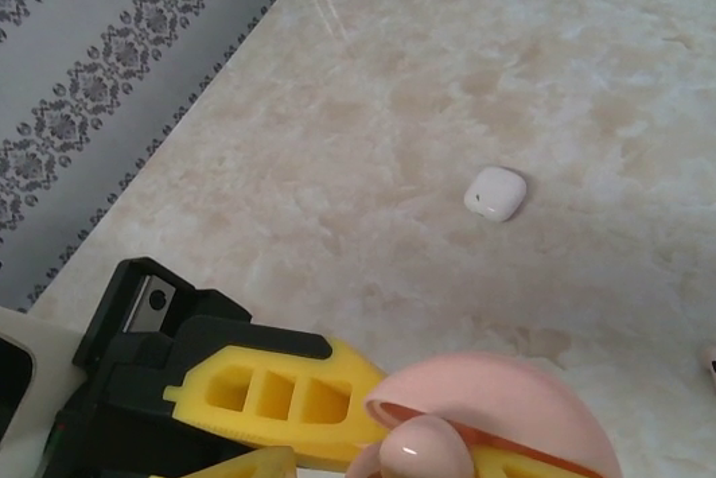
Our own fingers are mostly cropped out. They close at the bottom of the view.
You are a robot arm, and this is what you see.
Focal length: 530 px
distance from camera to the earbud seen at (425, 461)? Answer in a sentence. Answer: Along the camera's viewing axis, the earbud seen at (425, 461) is 7.6 cm out.
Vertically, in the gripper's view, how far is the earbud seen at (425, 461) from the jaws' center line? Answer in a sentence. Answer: From the hand camera's perspective, the earbud seen at (425, 461) is offset from the gripper centerline by 1.5 cm up.
